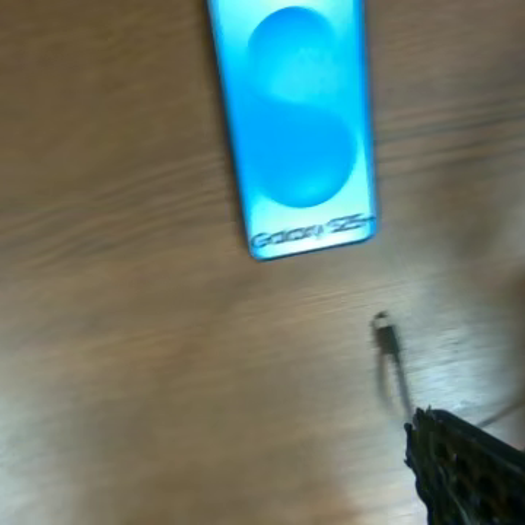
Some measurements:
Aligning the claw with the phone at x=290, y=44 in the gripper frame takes 1.8 in to the right and 2.6 in up.
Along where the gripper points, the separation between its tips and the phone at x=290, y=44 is 7.6 in.
